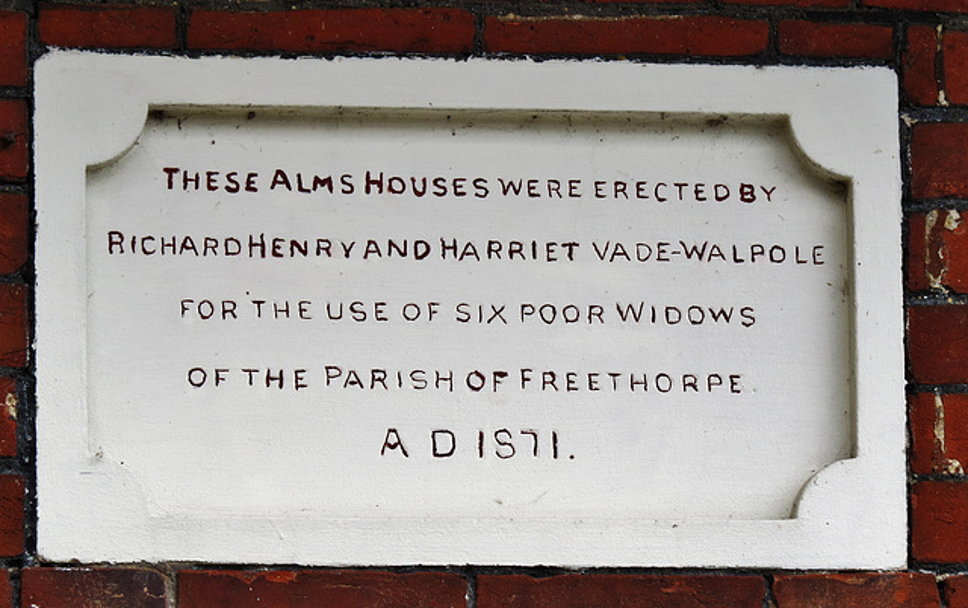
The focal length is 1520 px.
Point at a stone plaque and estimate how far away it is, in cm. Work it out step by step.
Location: (466, 313)
Opposite edges: (43, 301), (896, 325)
Apparent span = √((896 − 43)² + (325 − 301)²) = 853 px
Actual span ≈ 66.8 cm
Depth = focal length × actual span / apparent span = 1520 × 66.8 / 853 = 119.0 cm
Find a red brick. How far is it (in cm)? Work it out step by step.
Location: (336, 31)
Opposite edges: (188, 31), (472, 31)
Apparent span = 472 − 188 = 284 px
Actual span ≈ 22.4 cm
Depth = focal length × actual span / apparent span = 1520 × 22.4 / 284 = 119.9 cm
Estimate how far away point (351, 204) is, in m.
1.198
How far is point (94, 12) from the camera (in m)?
1.195
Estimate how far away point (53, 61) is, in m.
1.184
